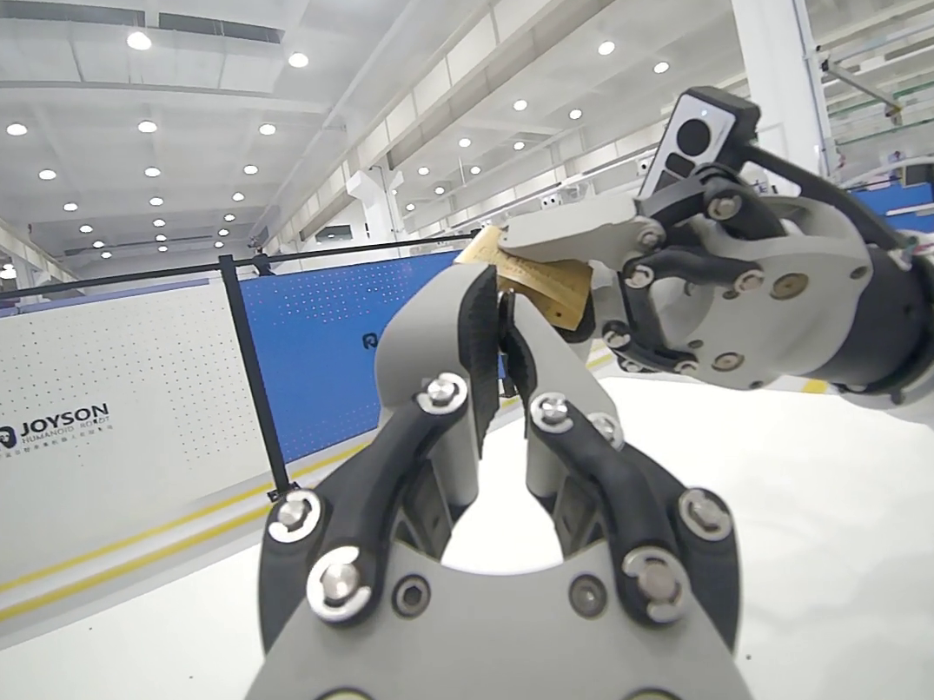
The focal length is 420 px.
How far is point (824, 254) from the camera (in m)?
0.12
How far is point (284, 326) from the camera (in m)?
2.06
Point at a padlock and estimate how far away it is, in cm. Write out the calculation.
Position in the image: (556, 290)
Endpoints: (477, 234), (586, 306)
Size in pixels = sqrt((586 - 477)^2 + (306 - 234)^2) = 131 px
True size: about 4.6 cm
Depth = focal length * true size / size in pixels = 420 * 4.6 / 131 = 14.7 cm
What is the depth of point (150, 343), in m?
1.71
